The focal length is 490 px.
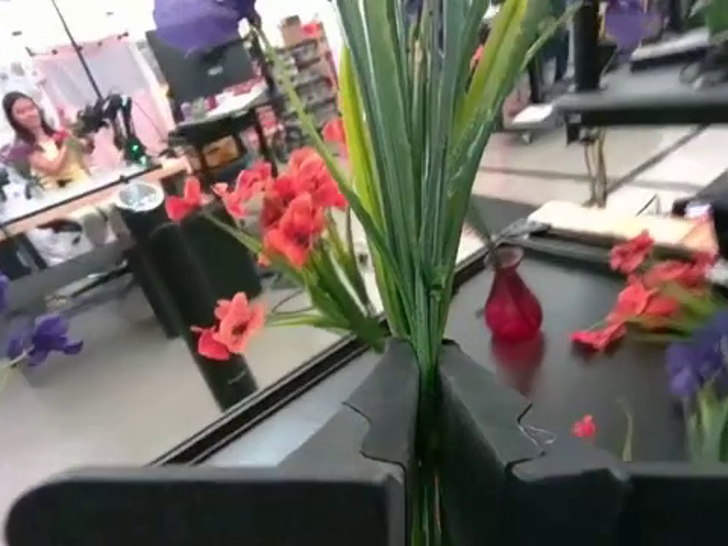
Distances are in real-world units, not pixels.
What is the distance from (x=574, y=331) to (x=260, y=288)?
8.700 ft

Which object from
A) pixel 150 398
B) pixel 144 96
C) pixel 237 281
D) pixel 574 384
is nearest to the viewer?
pixel 574 384

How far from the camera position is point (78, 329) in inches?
128.67

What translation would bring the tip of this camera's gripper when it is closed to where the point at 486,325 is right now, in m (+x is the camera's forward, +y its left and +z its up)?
(0.516, -0.143, -0.047)

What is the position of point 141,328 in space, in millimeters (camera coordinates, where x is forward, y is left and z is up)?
(3018, 1351, -338)

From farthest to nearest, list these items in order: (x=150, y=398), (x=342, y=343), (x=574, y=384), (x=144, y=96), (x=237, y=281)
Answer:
(x=144, y=96) → (x=237, y=281) → (x=150, y=398) → (x=342, y=343) → (x=574, y=384)

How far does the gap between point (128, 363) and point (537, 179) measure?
2.775m

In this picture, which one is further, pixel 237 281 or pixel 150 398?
pixel 237 281

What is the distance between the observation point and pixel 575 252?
0.692 meters

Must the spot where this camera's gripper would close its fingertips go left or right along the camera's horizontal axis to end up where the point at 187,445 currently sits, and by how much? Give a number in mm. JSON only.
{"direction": "left", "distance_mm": 213}

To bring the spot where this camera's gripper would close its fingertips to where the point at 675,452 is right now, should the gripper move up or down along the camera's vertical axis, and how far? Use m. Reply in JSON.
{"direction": "down", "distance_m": 0.128}

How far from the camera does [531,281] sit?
26.74 inches

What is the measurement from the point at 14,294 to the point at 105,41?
1.696 m

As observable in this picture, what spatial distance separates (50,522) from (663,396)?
1.698 ft

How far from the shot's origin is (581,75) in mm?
961

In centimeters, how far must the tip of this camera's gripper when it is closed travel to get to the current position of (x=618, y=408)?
42.0

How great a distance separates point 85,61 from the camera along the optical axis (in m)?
3.133

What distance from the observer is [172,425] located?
6.760 feet

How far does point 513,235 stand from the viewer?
0.789m

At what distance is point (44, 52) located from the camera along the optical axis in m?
3.025

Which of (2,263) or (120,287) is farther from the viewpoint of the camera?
(120,287)

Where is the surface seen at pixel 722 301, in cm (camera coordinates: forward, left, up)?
(49.6, -37.4, -2.9)

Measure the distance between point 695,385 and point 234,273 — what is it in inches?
107.11

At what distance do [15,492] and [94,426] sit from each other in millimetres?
356

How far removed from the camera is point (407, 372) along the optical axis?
8.7 cm

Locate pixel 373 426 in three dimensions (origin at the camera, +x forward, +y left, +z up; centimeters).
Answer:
(6.7, -0.1, -2.1)

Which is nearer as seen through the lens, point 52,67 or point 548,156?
point 52,67
